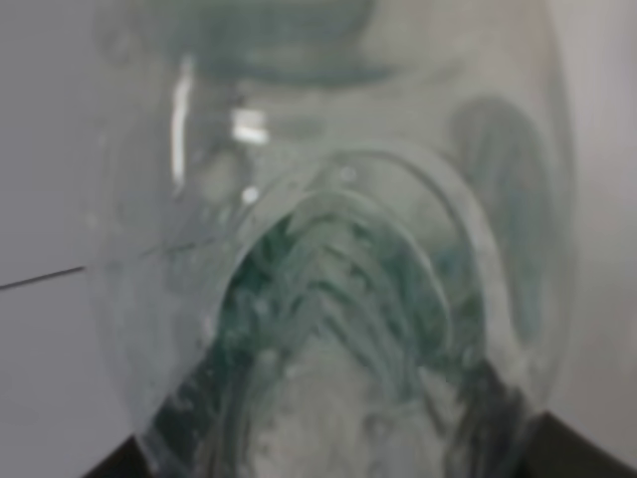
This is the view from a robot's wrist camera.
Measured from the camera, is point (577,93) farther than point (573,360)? nope
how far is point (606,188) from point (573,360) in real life about 67 millimeters
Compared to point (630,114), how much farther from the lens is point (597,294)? about 29 millimeters
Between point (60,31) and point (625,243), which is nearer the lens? point (625,243)
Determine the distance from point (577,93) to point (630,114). about 20 millimeters
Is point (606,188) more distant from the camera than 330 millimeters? nope
